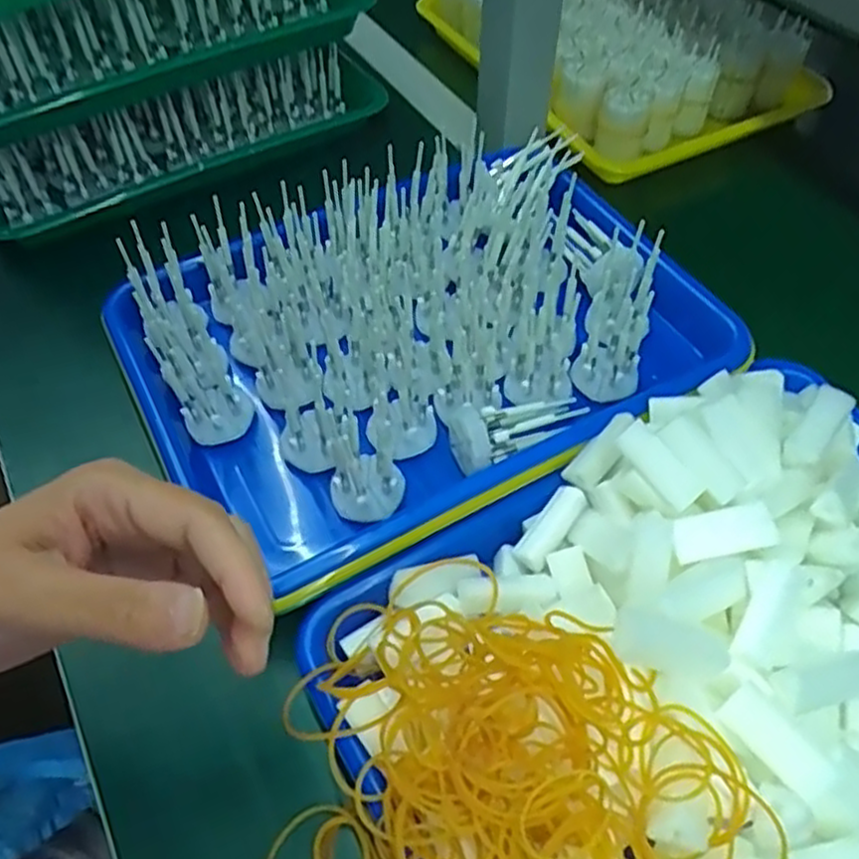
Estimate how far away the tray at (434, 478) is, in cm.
43.8
